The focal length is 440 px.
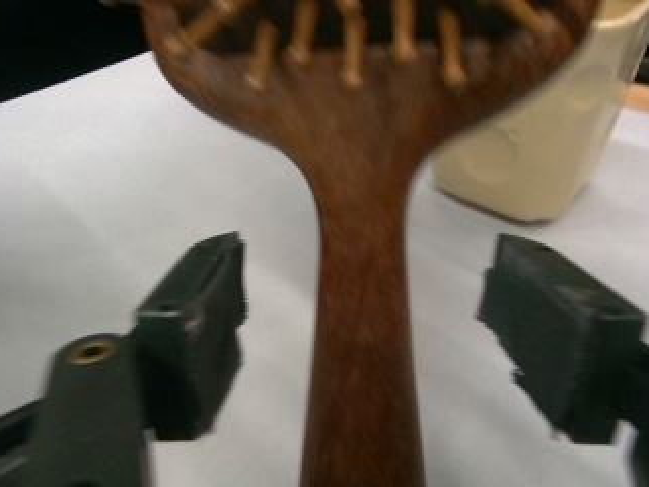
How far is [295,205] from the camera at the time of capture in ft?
0.911

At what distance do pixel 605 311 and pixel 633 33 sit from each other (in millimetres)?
173

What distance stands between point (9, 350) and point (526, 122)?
272mm

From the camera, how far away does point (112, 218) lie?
0.283m

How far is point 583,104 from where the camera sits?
0.195m

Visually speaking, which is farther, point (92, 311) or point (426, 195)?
point (426, 195)

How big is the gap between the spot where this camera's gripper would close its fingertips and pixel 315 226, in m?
0.151

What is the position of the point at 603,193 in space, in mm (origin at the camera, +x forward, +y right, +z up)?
(266, 169, 30)

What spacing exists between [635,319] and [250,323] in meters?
0.170

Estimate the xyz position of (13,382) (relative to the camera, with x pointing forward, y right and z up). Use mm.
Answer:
(198, -142, -63)

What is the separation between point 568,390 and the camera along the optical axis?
0.236 feet

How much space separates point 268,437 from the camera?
0.566ft

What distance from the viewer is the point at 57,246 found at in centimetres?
26.6

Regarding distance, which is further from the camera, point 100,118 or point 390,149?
point 100,118

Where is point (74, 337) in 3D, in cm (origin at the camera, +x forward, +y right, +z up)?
(21.5, -12.3, -4.6)

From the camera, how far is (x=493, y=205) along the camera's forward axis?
0.250m

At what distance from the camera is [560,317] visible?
74 mm

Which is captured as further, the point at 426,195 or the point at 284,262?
the point at 426,195

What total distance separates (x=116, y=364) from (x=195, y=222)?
21.7 centimetres

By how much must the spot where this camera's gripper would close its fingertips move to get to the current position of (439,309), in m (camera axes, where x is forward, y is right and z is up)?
(0.099, 0.047, -0.025)

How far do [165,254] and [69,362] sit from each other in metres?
0.196

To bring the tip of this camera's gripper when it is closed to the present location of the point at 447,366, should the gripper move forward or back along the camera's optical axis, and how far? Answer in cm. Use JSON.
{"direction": "forward", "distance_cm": 7.7}

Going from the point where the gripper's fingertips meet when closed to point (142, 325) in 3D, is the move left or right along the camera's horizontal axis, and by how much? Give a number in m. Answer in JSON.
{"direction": "left", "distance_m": 0.037}

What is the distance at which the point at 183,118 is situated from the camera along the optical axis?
37.7 cm

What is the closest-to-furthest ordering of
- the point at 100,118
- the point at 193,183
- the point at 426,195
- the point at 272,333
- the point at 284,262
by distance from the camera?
1. the point at 272,333
2. the point at 284,262
3. the point at 426,195
4. the point at 193,183
5. the point at 100,118

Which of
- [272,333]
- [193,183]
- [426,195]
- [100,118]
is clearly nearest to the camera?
[272,333]
